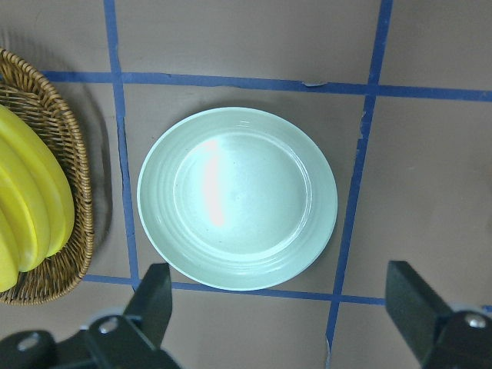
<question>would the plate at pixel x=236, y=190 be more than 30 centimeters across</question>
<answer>No</answer>
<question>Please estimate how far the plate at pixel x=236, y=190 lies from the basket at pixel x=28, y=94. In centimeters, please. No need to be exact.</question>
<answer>22</answer>
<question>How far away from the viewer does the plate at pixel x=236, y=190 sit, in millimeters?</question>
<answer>366</answer>
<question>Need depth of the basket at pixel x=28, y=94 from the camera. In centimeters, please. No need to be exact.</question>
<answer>34</answer>
